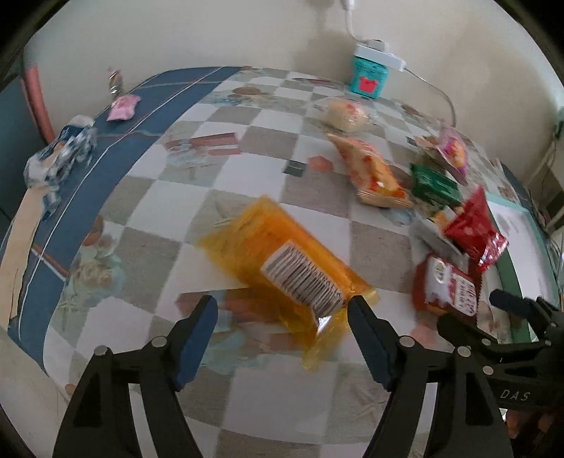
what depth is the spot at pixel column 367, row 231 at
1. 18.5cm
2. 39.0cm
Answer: 1
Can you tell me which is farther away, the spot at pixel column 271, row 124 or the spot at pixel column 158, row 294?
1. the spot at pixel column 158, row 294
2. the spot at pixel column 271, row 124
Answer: 2
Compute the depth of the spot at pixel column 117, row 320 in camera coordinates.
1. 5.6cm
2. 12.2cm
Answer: 2
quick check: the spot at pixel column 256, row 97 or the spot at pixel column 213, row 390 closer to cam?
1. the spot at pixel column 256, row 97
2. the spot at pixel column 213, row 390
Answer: 2
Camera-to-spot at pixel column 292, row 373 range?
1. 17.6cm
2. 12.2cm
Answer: 2
